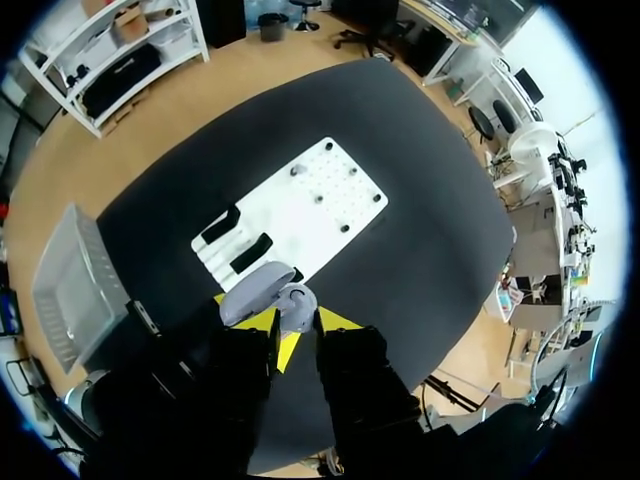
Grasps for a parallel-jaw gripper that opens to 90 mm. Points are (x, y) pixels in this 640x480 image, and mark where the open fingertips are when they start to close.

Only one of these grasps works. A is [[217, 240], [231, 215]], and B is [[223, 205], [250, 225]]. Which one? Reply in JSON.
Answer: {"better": "B", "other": "too_narrow"}

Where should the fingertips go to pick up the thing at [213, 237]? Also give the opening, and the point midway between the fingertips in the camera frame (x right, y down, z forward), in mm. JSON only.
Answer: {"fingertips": [[215, 217], [232, 238]], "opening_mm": 42, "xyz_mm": [-120, -8, 297]}

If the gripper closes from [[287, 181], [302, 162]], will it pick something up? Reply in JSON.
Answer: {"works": true}

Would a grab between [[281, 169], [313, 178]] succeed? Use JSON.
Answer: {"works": true}

